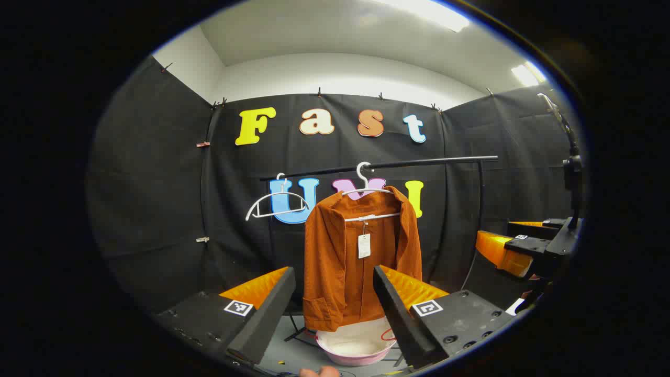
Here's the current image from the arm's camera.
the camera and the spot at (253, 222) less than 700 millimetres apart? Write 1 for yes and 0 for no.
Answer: 0
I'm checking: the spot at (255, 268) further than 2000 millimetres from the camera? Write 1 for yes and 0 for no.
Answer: 0
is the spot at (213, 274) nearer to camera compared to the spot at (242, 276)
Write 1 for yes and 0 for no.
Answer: 1
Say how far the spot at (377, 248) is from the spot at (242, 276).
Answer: about 1059 millimetres
